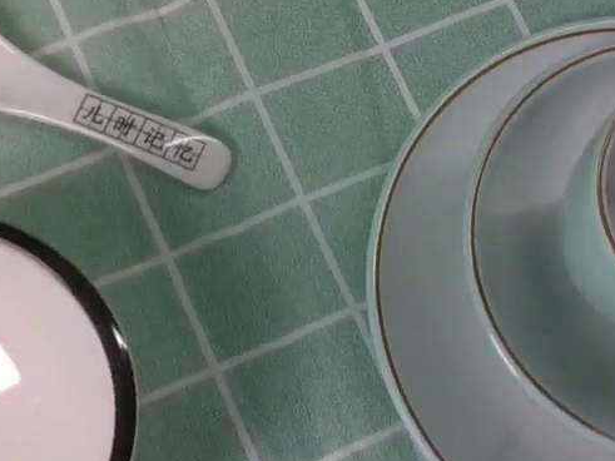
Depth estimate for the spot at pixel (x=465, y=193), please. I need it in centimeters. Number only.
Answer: 34.8
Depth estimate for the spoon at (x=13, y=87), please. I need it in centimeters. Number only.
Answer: 35.8
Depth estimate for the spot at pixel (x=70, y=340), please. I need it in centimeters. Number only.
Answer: 30.2
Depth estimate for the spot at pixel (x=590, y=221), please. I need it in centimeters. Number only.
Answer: 28.4
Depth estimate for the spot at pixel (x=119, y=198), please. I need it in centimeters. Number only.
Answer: 35.9
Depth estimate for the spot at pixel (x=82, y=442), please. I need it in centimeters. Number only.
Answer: 29.6
